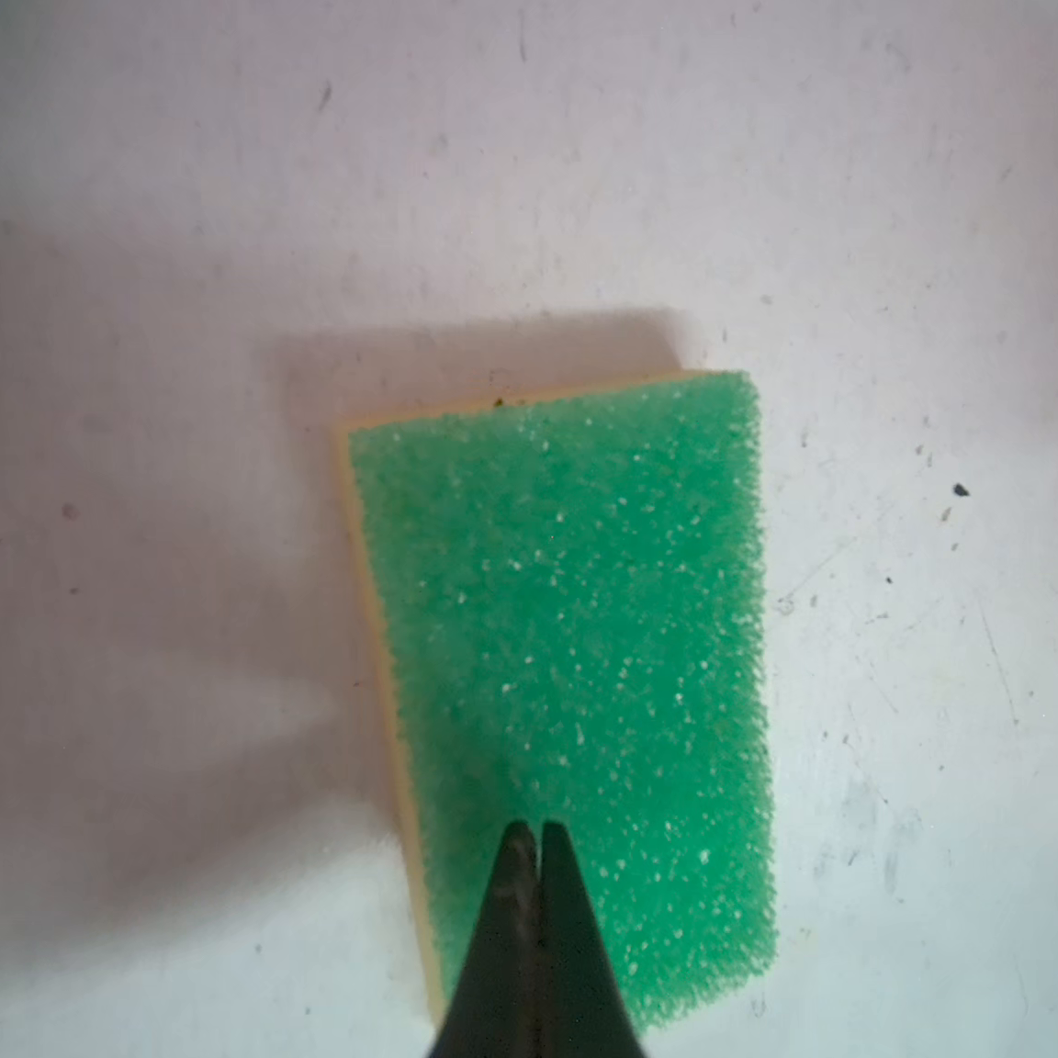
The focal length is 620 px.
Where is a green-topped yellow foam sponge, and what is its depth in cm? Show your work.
Position in the image: (557, 534)
Endpoints: (544, 398), (636, 1023)
Size in the image = √((636 − 544)² + (1023 − 398)²) = 632 px
True size ≈ 11.4 cm
Distance = focal length × true size ÷ size in the image = 620 × 11.4 ÷ 632 = 11.2 cm
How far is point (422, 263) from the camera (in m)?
0.10
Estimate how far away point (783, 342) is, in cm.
12.8
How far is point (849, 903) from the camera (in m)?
0.17
